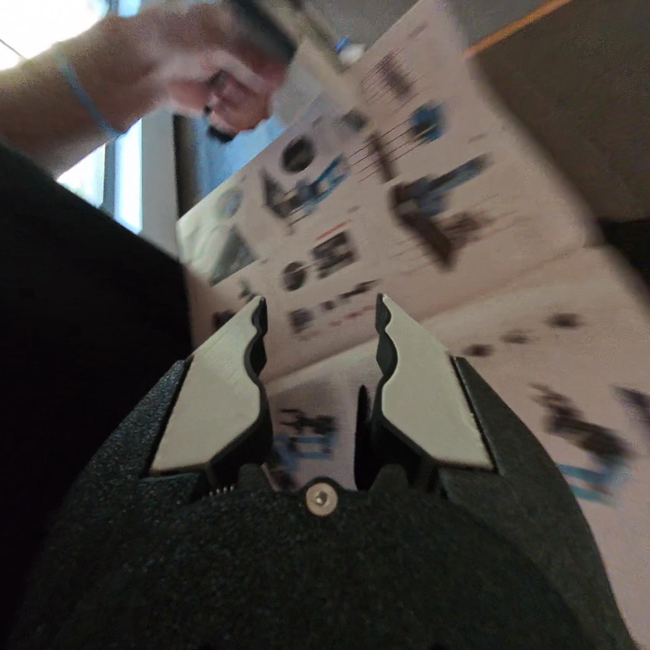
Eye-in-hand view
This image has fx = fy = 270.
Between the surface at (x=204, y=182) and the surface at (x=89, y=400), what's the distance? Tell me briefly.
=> 2201 millimeters
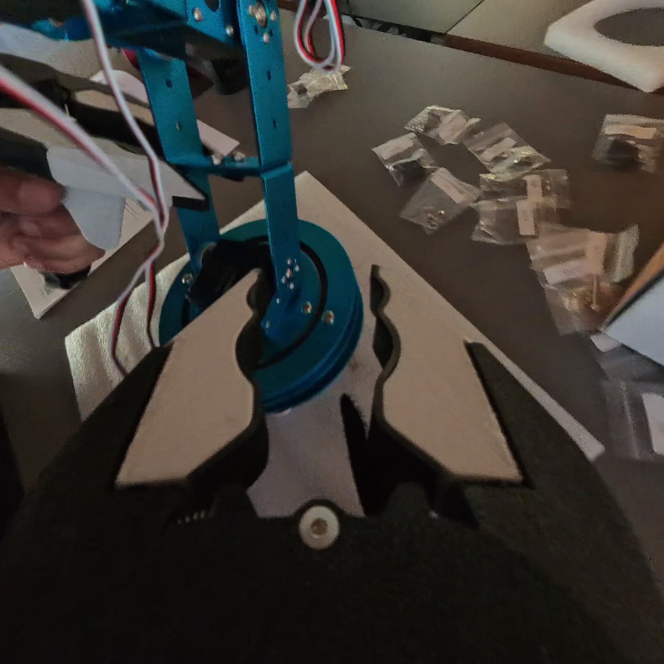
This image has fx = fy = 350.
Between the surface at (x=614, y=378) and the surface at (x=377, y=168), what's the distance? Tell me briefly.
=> 245 millimeters
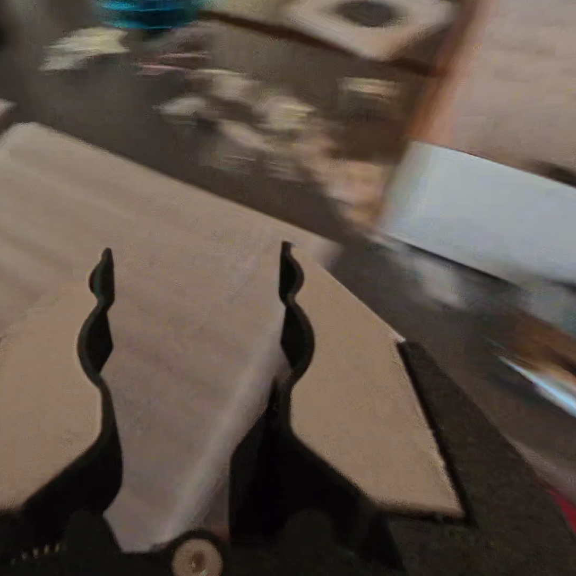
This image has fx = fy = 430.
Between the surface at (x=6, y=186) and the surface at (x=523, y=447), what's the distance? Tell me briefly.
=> 421 millimeters
